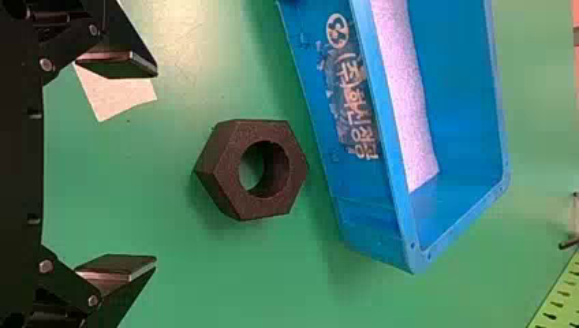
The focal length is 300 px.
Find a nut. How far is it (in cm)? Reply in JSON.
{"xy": [226, 153], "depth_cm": 23.8}
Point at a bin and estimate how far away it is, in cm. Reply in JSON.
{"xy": [383, 123], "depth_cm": 25.6}
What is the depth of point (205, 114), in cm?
27.7
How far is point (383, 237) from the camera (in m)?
0.309
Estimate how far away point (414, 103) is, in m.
0.425
